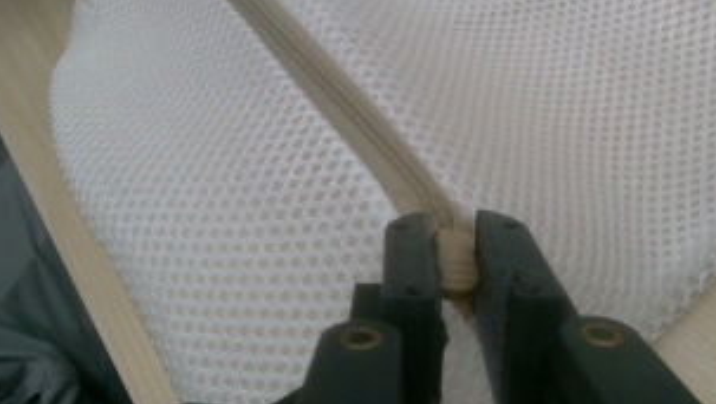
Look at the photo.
Taking depth into account, the point at (341, 93) and the point at (495, 327) are 99 mm apart.
Taking depth into account, the point at (1, 369) and the point at (261, 15) are 280 mm apart.
Taking depth into account, the point at (712, 253) and the point at (164, 310) are 157 mm apart.
The point at (164, 310) appears at a camera distance of 154 mm.
The point at (362, 43) has a depth from the camera of 168 mm.
The estimated depth of the point at (1, 369) from the camera is 322 mm.
The range from the camera to the point at (712, 253) is 133 mm.
